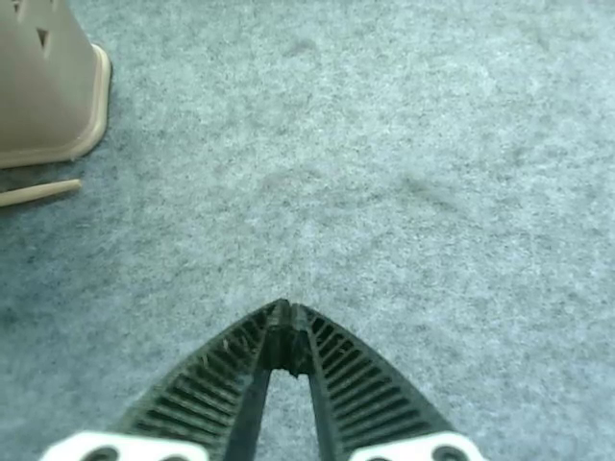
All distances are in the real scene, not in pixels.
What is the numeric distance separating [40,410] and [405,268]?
140 millimetres

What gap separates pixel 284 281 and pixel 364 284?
31mm

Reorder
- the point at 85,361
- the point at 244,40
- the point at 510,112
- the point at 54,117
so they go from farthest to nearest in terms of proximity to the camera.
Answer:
the point at 244,40
the point at 510,112
the point at 54,117
the point at 85,361

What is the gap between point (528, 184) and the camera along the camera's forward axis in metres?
0.187

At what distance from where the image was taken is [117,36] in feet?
0.764

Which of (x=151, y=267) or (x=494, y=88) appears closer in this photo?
(x=151, y=267)

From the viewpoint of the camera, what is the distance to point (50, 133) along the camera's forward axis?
186mm

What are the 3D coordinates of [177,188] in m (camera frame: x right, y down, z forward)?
(-0.061, -0.019, 0.188)

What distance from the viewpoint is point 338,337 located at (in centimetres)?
11.1

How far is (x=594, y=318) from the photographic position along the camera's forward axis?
0.161 metres

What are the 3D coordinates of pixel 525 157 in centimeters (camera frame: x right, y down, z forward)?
(9.2, -3.3, 19.4)

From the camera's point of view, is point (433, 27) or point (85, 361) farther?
point (433, 27)

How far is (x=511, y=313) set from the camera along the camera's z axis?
0.162 meters

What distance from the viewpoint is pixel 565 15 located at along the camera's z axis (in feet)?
0.769

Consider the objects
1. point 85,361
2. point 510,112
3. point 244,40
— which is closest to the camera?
point 85,361

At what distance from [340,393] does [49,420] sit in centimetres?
11.5

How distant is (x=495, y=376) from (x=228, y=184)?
12.9cm

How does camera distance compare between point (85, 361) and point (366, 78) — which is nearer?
point (85, 361)

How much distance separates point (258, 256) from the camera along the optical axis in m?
0.174

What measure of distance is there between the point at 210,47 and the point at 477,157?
14.6 cm

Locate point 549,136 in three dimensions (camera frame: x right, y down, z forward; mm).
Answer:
(105, -43, 198)

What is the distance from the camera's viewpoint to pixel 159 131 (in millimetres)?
204

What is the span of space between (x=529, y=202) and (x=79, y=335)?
0.608 feet
